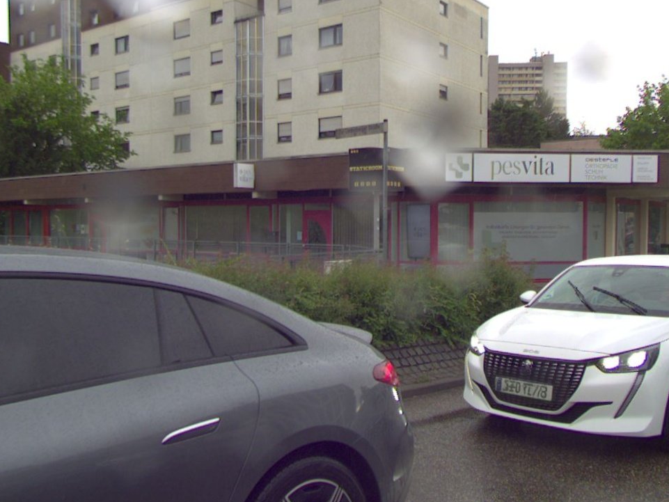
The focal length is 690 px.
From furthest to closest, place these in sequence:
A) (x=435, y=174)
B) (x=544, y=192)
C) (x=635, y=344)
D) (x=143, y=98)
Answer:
1. (x=143, y=98)
2. (x=544, y=192)
3. (x=435, y=174)
4. (x=635, y=344)

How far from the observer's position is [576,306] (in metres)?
6.17

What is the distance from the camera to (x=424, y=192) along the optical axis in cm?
2180

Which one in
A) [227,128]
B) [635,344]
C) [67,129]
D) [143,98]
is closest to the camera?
[635,344]

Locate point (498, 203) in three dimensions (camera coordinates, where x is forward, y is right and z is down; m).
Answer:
(22.19, 5.15, -1.45)

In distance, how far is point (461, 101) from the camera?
161 feet

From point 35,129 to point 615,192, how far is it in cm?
3085

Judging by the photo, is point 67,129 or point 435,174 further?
point 67,129

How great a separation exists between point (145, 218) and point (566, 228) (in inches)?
682

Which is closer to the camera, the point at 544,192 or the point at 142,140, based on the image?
the point at 544,192

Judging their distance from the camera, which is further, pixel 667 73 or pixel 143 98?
pixel 143 98

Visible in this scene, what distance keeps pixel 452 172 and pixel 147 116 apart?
3774cm

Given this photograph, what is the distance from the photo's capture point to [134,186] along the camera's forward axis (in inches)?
1114

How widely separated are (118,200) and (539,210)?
1839cm

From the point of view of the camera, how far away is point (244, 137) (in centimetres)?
4594

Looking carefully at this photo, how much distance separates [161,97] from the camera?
5168cm

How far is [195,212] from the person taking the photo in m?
28.2

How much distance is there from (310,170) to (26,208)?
1968cm

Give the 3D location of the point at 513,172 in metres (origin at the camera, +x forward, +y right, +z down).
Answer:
(20.64, 5.25, -2.24)

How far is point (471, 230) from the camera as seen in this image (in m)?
21.9

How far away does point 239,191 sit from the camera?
26477 millimetres

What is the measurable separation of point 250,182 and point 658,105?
32644 mm

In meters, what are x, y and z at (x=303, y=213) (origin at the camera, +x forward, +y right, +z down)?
(24.59, -1.10, -1.28)
